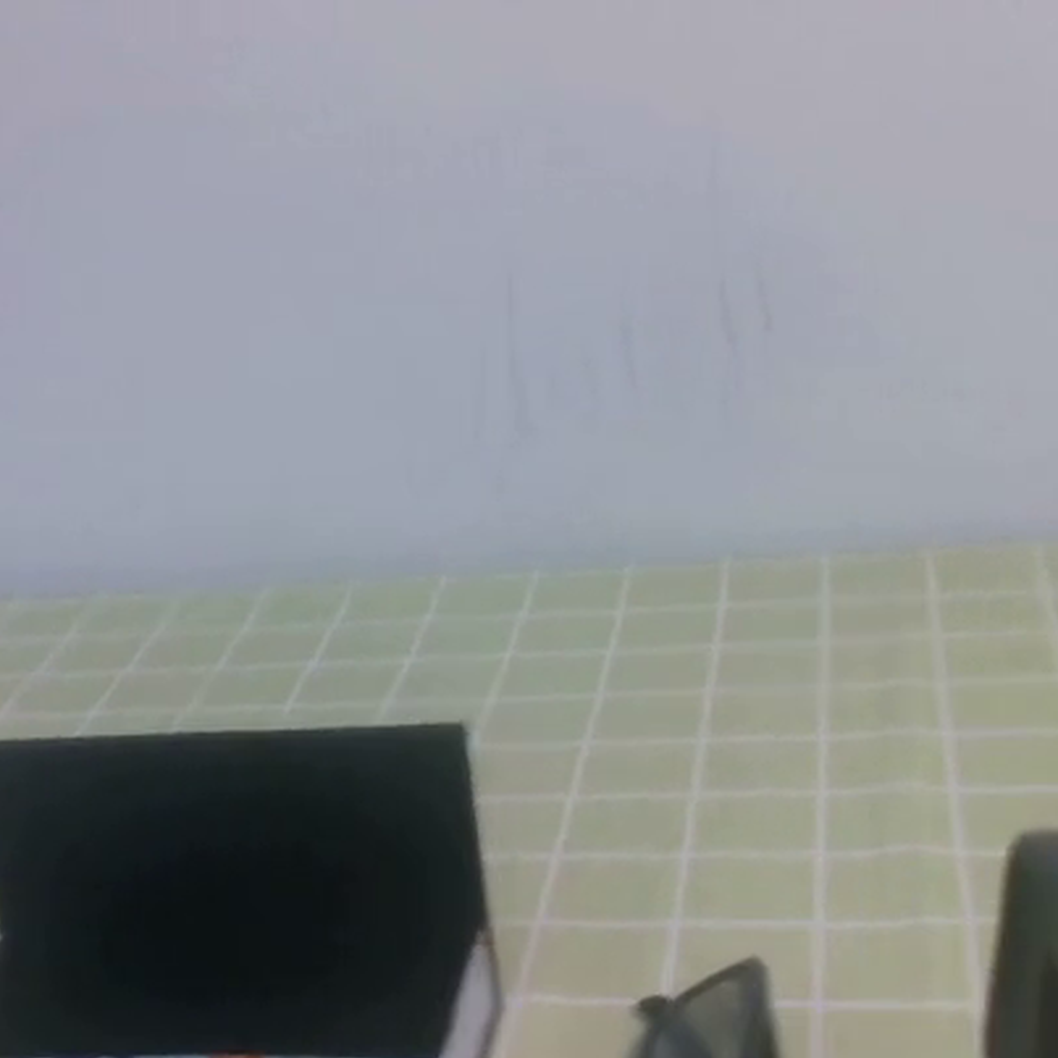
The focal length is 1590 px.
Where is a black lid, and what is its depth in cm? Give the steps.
Pixel: (216, 891)
Opposite edges: (203, 733), (203, 1051)
Apparent size = 1051 - 733 = 318 px
Actual size ≈ 9.4 cm
Depth = focal length × actual size / apparent size = 1590 × 9.4 / 318 = 47.0 cm
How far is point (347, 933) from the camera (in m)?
0.49
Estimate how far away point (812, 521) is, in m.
0.80
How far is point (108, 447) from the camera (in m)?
0.85
